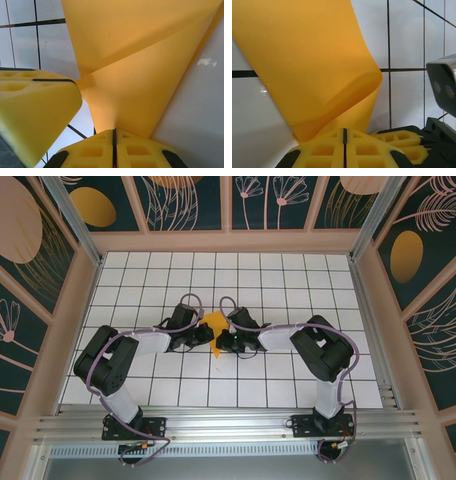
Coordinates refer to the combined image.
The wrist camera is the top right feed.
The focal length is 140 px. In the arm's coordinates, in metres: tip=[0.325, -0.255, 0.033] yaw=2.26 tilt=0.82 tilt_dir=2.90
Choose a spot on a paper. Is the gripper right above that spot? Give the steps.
Paper: pixel (312, 59)
Going straight down, the gripper lands at: (329, 128)
Error right in the image ≈ -0.012 m
Error up in the image ≈ 0.053 m
Image right, in the arm's axes = (cos(yaw), sin(yaw)) = (cos(2.26), sin(2.26)) = (-0.636, 0.772)
Image up, in the arm's axes = (-sin(yaw), cos(yaw)) = (-0.772, -0.636)
Move = error right · image right + error up · image up = -0.012 · (-0.636, 0.772) + 0.053 · (-0.772, -0.636) = (-0.033, -0.043) m
Goal = tip + move = (0.325, -0.255) + (-0.033, -0.043) = (0.292, -0.298) m
Distance to move = √((-0.033)² + (-0.043)²) = 0.054 m
Lined up (within 0.02 m)? 0.054 ≥ 0.02, so no
